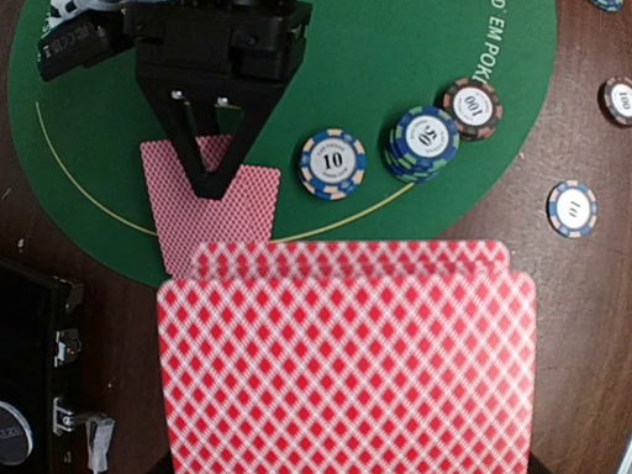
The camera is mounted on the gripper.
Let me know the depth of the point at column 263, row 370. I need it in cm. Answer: around 6.3 cm
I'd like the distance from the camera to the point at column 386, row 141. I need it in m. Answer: around 0.261 m
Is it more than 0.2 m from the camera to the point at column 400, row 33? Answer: yes
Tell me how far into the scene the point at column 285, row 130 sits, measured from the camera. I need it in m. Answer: around 0.269 m
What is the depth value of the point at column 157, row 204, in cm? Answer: around 25.2 cm
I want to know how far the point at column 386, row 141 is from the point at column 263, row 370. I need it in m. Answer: around 0.222 m
